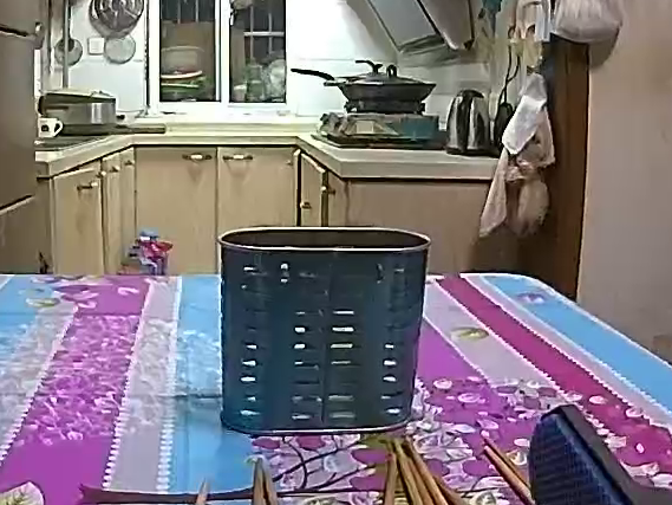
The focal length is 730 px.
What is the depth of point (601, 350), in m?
0.651
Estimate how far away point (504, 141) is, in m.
1.790
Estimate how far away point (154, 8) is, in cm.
385.1
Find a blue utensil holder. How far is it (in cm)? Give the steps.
Position in the image: (323, 310)
Opposite edges: (222, 331), (418, 331)
Apparent span = 418 − 222 = 196 px
True span ≈ 14.1 cm
Distance = focal length × true span ÷ apparent span = 730 × 14.1 ÷ 196 = 52.5 cm
